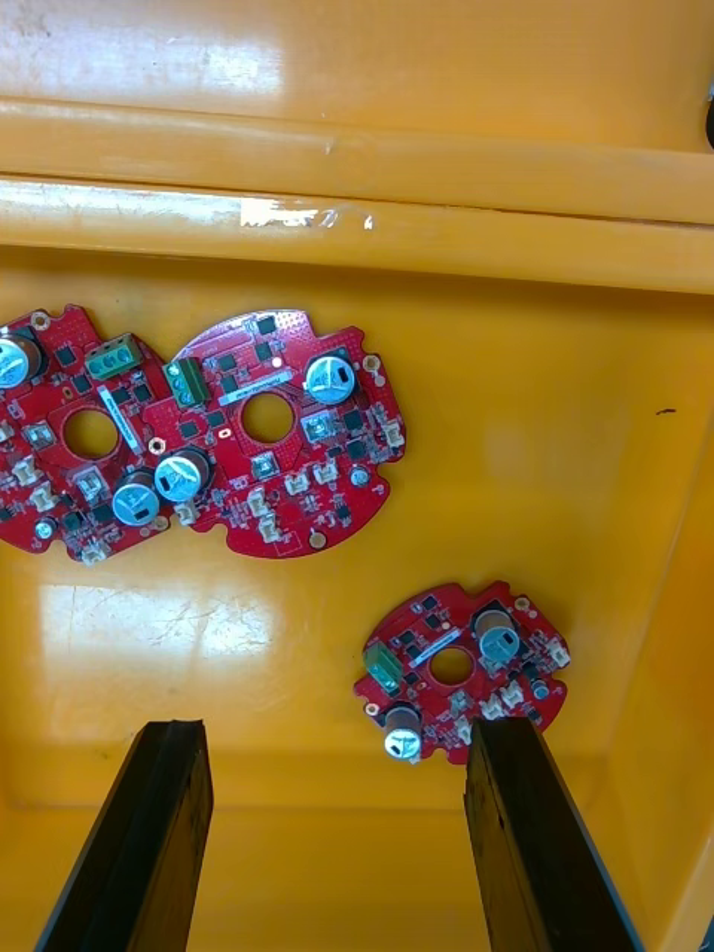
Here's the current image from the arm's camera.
How long is the green terminal block at [119, 354] from one end to the other? Reply in plain English. Answer: It's 1.8 cm long.
